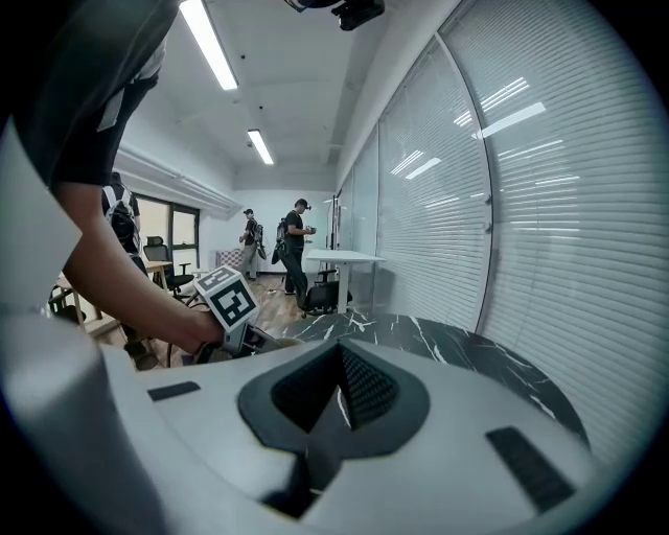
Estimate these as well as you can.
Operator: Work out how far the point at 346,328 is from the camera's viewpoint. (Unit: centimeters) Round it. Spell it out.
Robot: Forty-nine centimetres.
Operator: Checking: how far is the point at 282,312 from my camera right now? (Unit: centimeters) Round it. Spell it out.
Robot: Two hundred eleven centimetres.
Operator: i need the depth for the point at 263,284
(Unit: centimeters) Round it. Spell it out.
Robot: Three hundred thirty-two centimetres.
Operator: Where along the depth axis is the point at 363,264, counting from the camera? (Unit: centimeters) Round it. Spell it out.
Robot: One hundred ninety-three centimetres.
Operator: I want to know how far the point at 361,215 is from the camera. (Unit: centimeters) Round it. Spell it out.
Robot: Two hundred six centimetres.
